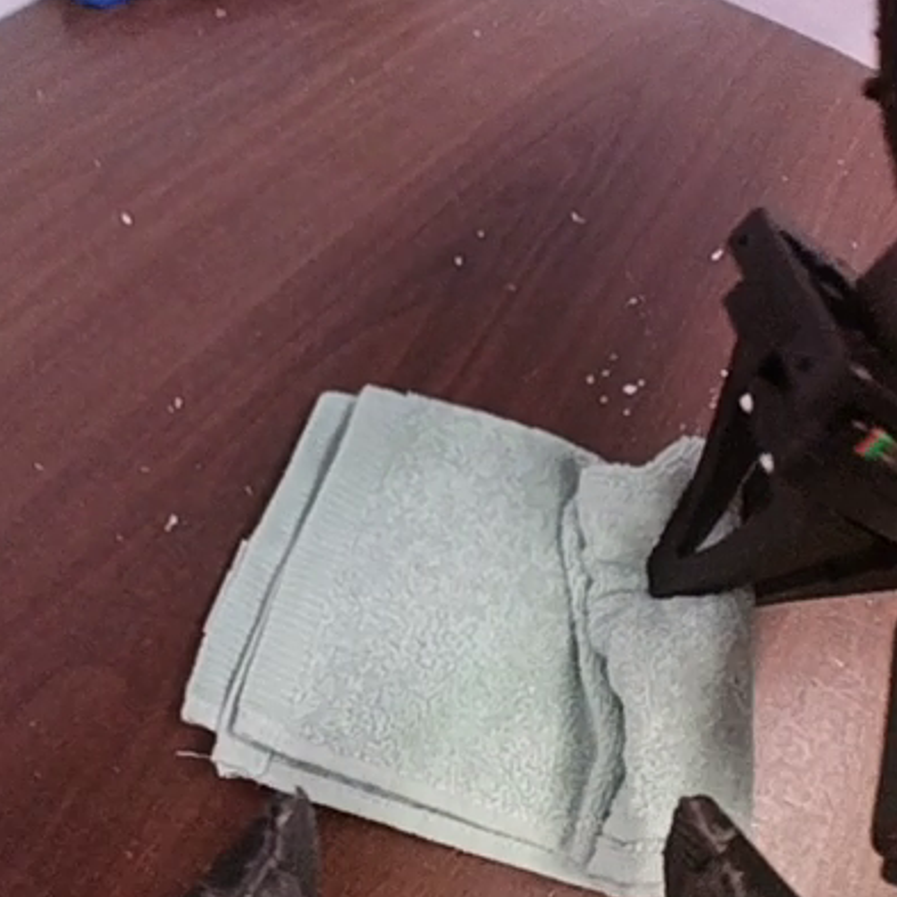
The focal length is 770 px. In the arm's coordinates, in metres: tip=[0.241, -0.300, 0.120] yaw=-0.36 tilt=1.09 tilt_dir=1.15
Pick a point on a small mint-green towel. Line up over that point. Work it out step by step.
Small mint-green towel: at (441, 653)
Where the gripper would land: (443, 890)
Error right in the picture ≈ -0.003 m
Error up in the picture ≈ 0.064 m
Picture right, in the arm's axes = (cos(yaw), sin(yaw)) = (cos(-0.36), sin(-0.36)) = (0.936, -0.352)
Picture up, in the arm's axes = (-sin(yaw), cos(yaw)) = (0.352, 0.936)
Move = error right × picture right + error up × picture up = -0.003 × (0.936, -0.352) + 0.064 × (0.352, 0.936) = (0.020, 0.061) m
Goal = tip + move = (0.241, -0.300) + (0.020, 0.061) = (0.261, -0.239) m
Length of the move = √(0.020² + 0.061²) = 0.064 m
Lined up already (within 0.02 m)? 0.064 ≥ 0.02, so no
